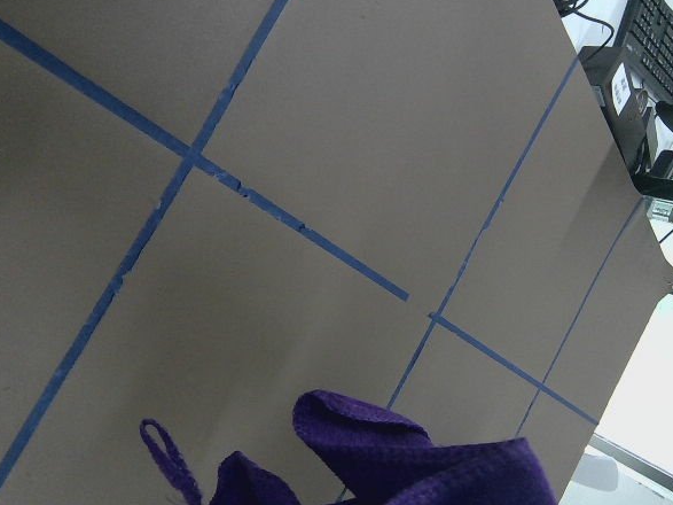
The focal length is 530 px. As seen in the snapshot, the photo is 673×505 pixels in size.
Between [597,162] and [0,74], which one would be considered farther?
[597,162]

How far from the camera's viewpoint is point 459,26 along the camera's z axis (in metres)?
0.55

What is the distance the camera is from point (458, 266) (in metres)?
0.67

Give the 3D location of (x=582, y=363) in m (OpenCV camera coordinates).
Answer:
(0.489, 0.220, 1.053)

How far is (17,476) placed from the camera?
1.279 ft

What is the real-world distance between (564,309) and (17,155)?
85.2 cm

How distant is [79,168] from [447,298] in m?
0.47

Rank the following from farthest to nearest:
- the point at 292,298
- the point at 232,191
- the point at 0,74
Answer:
the point at 292,298, the point at 232,191, the point at 0,74

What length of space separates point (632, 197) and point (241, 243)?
0.81 meters

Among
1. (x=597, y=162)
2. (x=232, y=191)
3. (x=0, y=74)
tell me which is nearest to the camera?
(x=0, y=74)

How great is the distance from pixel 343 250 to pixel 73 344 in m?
0.26

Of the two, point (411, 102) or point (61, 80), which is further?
point (411, 102)

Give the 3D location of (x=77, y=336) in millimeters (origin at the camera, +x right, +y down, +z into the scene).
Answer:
(-188, 61, 388)

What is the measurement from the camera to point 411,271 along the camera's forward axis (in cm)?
61.6

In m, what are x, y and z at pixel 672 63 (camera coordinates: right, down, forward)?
(0.707, -0.397, 1.109)

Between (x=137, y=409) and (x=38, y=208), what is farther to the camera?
(x=137, y=409)

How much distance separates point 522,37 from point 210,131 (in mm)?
410

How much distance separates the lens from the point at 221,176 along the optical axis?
0.42m

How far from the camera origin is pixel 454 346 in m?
0.72

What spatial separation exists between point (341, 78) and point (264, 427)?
1.133ft

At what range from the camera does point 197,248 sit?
1.410ft

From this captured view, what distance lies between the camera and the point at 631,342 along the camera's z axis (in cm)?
120.8

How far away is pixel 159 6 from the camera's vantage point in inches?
14.08
